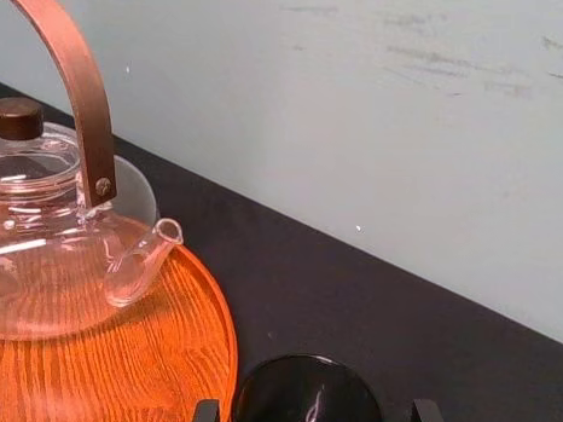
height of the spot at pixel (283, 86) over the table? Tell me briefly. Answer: It's 4.4 inches up.
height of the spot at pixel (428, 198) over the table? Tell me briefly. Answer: Its height is 2.5 inches.
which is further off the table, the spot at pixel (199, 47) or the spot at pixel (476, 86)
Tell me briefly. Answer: The spot at pixel (476, 86) is higher.
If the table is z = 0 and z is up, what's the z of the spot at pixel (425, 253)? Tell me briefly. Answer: It's 0.7 inches up.
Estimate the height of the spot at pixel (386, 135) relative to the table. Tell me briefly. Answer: Its height is 4.0 inches.
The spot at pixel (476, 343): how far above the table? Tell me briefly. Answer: Its height is 0.0 inches.
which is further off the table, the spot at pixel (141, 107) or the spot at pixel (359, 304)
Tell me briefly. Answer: It's the spot at pixel (141, 107).
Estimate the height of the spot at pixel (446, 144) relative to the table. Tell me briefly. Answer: Its height is 4.3 inches.
